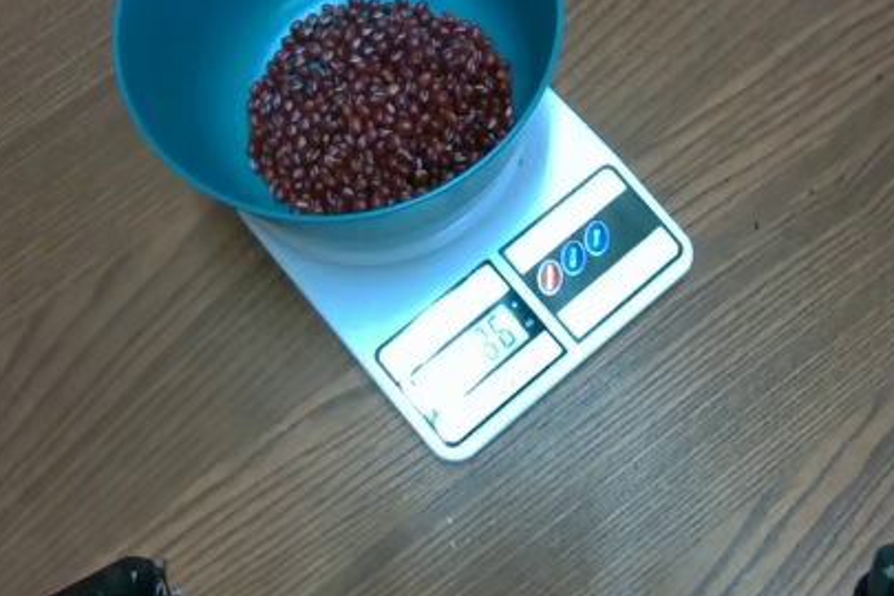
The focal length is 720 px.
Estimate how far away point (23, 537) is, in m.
0.326
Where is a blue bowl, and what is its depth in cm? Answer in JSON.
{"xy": [215, 1], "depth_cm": 30.6}
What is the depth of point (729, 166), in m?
0.360
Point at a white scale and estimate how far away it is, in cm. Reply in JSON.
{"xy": [469, 310], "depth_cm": 32.5}
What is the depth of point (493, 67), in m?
0.319
